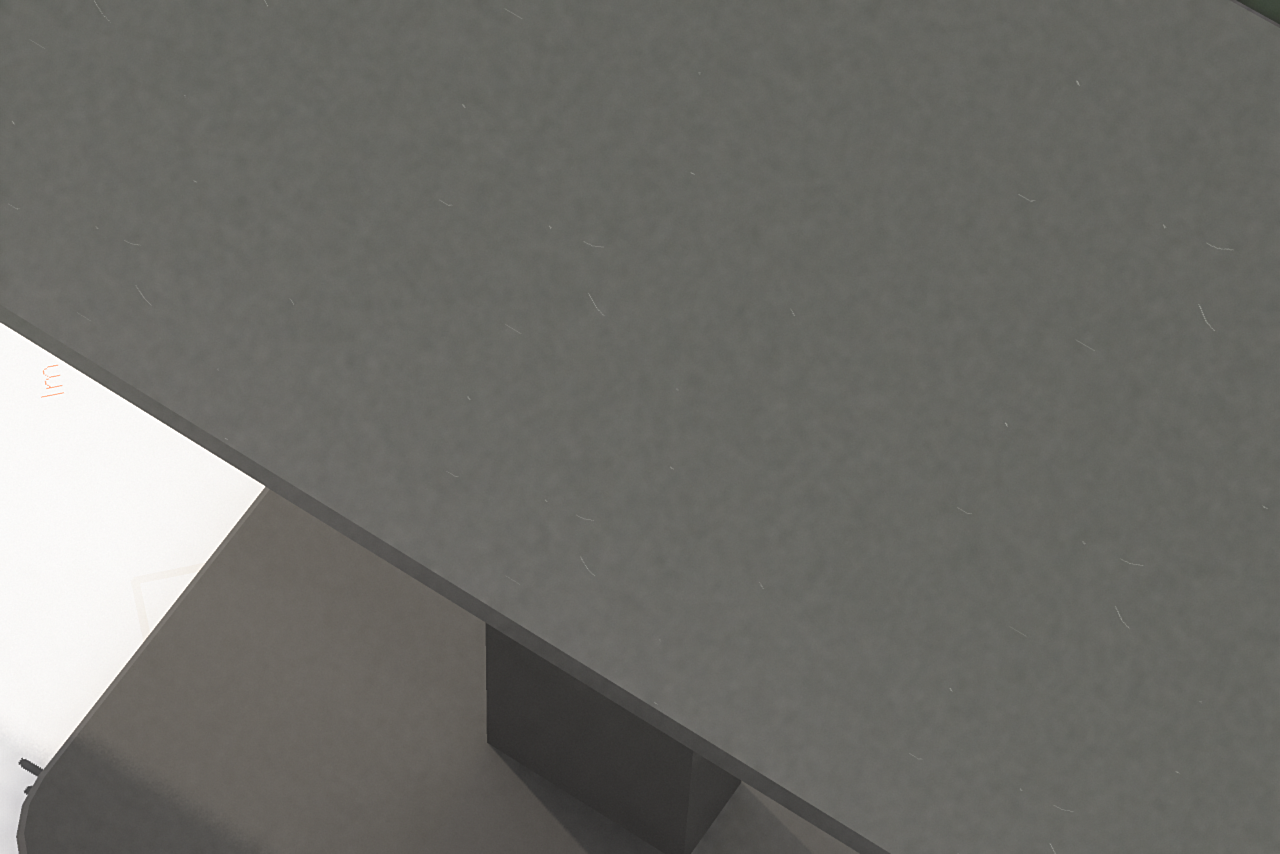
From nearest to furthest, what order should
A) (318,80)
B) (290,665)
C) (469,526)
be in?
(318,80), (469,526), (290,665)

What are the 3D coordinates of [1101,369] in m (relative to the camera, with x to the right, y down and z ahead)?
(0.075, -0.009, 0.752)

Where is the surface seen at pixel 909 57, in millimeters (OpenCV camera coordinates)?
(41, -56, 710)

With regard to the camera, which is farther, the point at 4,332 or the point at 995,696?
the point at 4,332

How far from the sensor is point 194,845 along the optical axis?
1.077 metres

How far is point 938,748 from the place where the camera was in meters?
0.911

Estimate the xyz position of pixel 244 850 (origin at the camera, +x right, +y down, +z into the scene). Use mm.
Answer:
(-92, 98, 1077)

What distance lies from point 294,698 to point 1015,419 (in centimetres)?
34.9

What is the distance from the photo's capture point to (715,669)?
0.946 metres

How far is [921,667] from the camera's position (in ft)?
2.905

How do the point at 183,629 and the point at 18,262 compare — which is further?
the point at 183,629

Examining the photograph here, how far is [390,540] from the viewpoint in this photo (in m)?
0.996

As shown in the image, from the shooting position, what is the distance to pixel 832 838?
3.549 feet

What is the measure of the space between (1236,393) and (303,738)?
405 millimetres

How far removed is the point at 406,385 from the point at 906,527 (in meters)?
0.129

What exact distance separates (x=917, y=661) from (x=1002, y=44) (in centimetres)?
21.8

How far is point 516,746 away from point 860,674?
19.2 cm

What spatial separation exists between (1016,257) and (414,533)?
0.893 ft

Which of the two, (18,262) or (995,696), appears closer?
(995,696)

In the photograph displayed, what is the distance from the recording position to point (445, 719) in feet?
3.586

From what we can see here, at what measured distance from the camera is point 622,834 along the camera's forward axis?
1.081 meters

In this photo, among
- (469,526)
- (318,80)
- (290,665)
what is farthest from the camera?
(290,665)

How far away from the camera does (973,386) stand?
0.783 m
